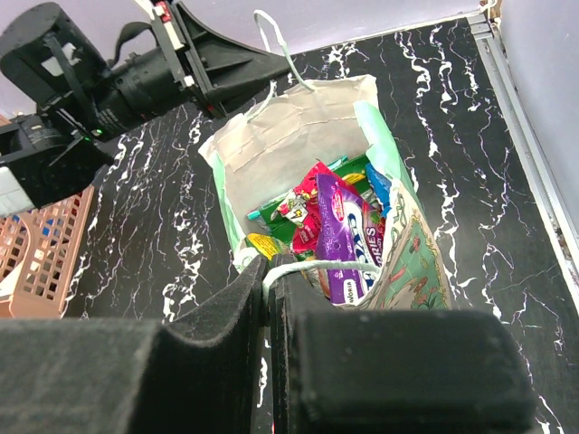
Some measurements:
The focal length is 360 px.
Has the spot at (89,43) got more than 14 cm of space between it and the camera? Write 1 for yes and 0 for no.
1
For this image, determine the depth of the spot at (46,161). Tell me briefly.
31.4 cm from the camera.
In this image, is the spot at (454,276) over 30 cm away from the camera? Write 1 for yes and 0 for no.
1
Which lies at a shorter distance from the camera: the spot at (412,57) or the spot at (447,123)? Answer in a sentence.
It looks like the spot at (447,123) is nearer.
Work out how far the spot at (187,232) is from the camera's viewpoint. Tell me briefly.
Maybe 58.7 cm.
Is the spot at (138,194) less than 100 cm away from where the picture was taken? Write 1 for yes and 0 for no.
1
